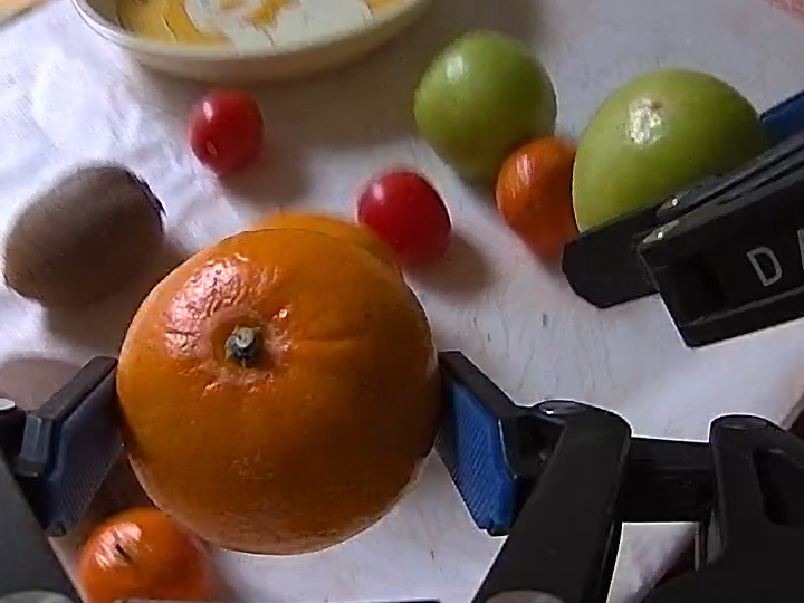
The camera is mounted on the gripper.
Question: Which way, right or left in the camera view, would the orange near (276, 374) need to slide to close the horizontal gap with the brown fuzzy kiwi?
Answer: left

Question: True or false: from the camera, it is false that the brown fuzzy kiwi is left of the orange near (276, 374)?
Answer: false

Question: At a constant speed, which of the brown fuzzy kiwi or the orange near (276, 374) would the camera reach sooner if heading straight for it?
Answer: the orange

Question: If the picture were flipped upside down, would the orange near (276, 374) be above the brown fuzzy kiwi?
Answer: yes

